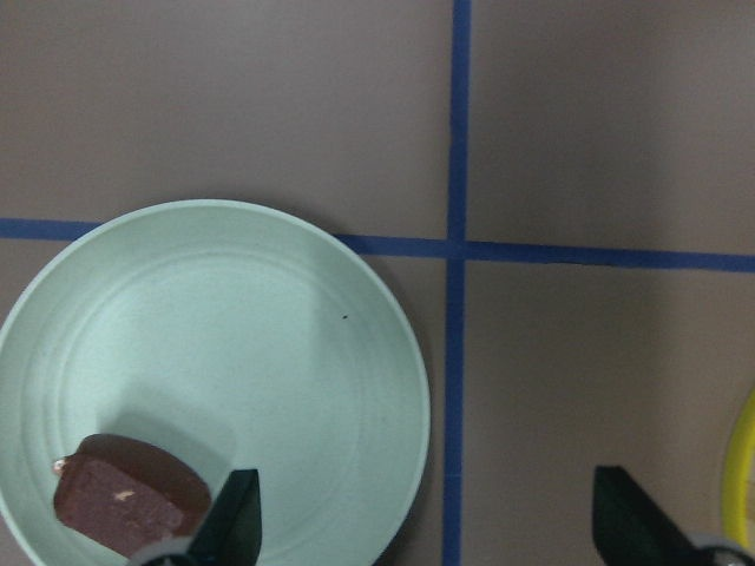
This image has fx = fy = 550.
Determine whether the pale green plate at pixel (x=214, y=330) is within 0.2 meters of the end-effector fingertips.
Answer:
yep
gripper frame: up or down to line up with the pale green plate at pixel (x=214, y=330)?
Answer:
up
